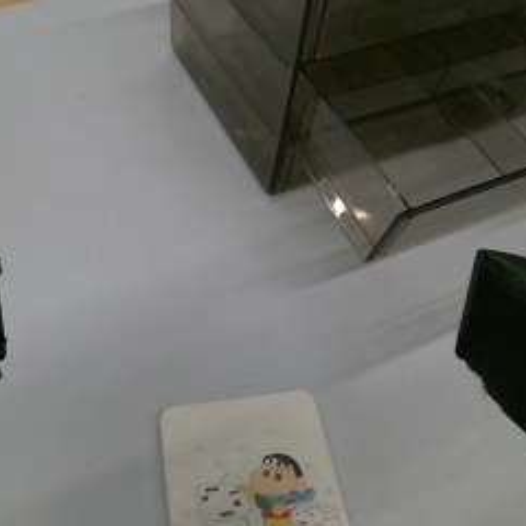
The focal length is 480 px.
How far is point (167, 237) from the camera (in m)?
0.219
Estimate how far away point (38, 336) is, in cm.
19.1
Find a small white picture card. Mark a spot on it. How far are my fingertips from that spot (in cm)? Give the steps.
Where the fingertips would meet: at (240, 294), depth ≈ 11.4 cm
Small white picture card: at (248, 472), depth ≈ 16.0 cm
Forward = object depth - fingertip depth = 16.0 - 11.4 = 4.6 cm
Right of the fingertips ≈ 0.7 cm
Down from the fingertips ≈ 6.3 cm
Total distance = √(forward² + right² + down²) = √(4.6² + 0.7² + 6.3²) = 7.8 cm
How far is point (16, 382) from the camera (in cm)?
18.1
